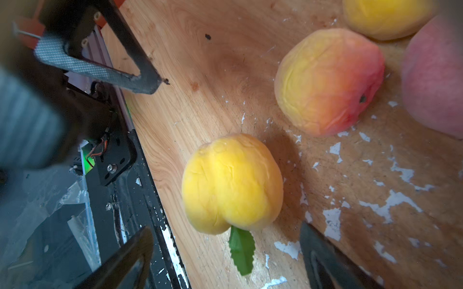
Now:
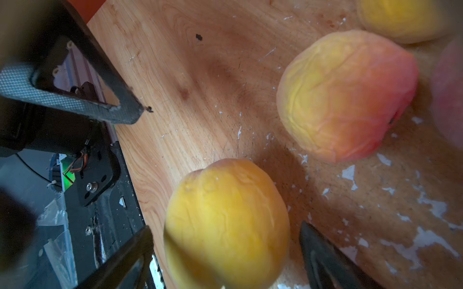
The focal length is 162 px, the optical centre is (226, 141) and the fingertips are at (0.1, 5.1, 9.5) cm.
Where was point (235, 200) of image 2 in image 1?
[239, 157]
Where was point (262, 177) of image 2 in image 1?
[260, 144]
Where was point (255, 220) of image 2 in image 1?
[254, 171]
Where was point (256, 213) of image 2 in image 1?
[255, 166]
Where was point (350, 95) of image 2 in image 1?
[327, 77]
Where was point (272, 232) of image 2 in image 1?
[267, 181]
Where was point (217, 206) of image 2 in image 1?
[225, 161]
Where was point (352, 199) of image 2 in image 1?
[337, 170]
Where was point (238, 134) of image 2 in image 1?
[242, 120]
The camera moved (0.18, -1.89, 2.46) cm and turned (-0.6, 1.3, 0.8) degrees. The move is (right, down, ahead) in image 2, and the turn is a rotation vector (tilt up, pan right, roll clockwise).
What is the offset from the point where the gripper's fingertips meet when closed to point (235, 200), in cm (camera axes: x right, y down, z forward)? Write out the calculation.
Match in image 1: (239, 157)
Lens distortion: small
Corrected for the turn = (239, 157) rotated by (0.6, -1.3, -0.8) degrees = (236, 155)
Disparity in y = 155 − 200 = -45 px
Pixels from centre = 155 − 141 = 14 px
Depth = (focal length × move down − pixels from centre × move ahead) ÷ disparity = (162 × (-1.89) − 14 × 2.46) ÷ (-45) = (-306.18 − 34.44) ÷ (-45) = -340.62 ÷ (-45) = 7.6 cm
Right of the camera ≈ 0.4 cm
Down from the camera ≈ 2.6 cm
Offset = (right, down, depth) − fingertips = (0.4, 2.6, 7.6) − (0.1, 5.1, 9.5) = (0.3, -2.5, -1.9) cm
Would closing now pinch that exact spot? no
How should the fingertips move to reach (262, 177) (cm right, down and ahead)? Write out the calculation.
Match in image 1: (260, 144)
Lens distortion: small
Corrected for the turn = (260, 144) rotated by (0.6, -1.3, -0.8) degrees = (256, 142)
Disparity in y = 142 − 177 = -35 px
Pixels from centre = 142 − 141 = 1 px
Depth = (focal length × move down − pixels from centre × move ahead) ÷ disparity = (162 × (-1.89) − 1 × 2.46) ÷ (-35) = (-306.18 − 2.46) ÷ (-35) = -308.64 ÷ (-35) = 8.8 cm
Right of the camera ≈ 1.9 cm
Down from the camera ≈ 1.8 cm
Offset = (right, down, depth) − fingertips = (1.9, 1.8, 8.8) − (0.1, 5.1, 9.5) = (1.8, -3.3, -0.7) cm
Would closing now pinch that exact spot? no
